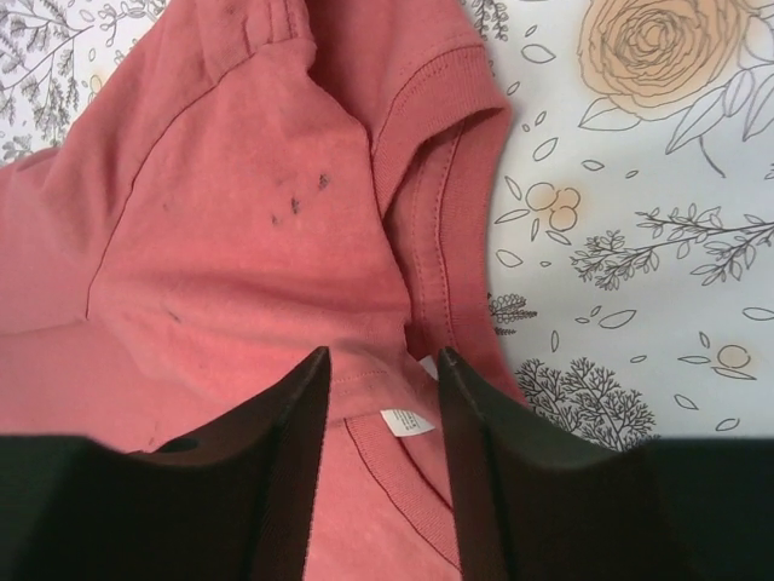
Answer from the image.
1. What is the position of the white label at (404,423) relative to the gripper's fingertip point, as x, y, z in inches with camera axes x right, y down, z forward?
[0.3, 1.2, 1.5]
